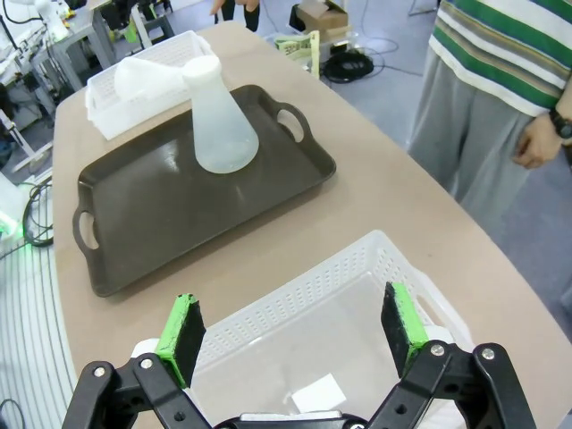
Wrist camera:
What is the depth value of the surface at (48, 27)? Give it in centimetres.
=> about 145.9 centimeters
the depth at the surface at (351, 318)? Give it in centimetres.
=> about 36.2 centimeters
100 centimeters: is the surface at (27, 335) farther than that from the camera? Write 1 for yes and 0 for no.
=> 0
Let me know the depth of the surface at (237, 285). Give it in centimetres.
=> about 40.2 centimeters
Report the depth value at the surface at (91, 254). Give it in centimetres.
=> about 42.8 centimeters
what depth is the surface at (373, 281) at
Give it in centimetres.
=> about 38.2 centimeters
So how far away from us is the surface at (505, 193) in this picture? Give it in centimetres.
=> about 66.8 centimeters
